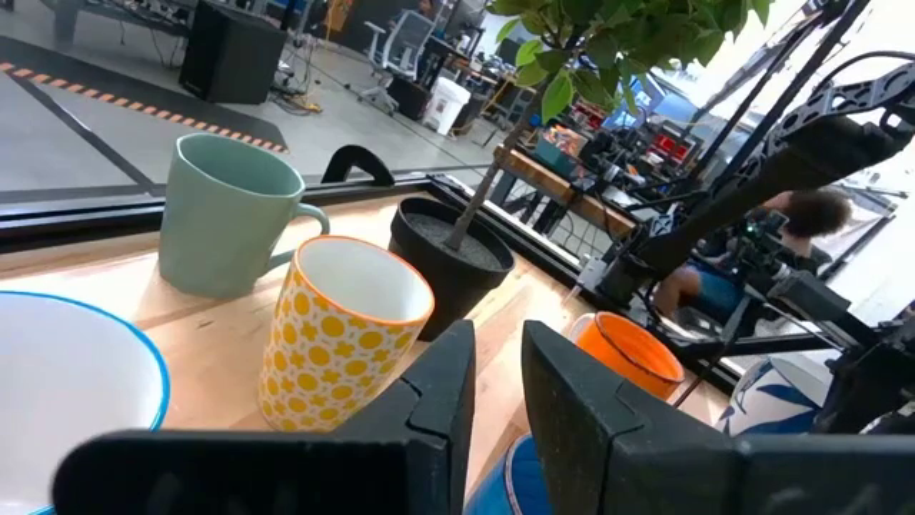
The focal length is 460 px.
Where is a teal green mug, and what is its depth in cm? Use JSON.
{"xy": [233, 190], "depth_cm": 30.0}
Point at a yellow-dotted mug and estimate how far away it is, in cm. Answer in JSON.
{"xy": [309, 381], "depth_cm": 25.3}
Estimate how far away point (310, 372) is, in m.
0.250
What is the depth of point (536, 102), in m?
0.356
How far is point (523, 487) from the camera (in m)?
0.218
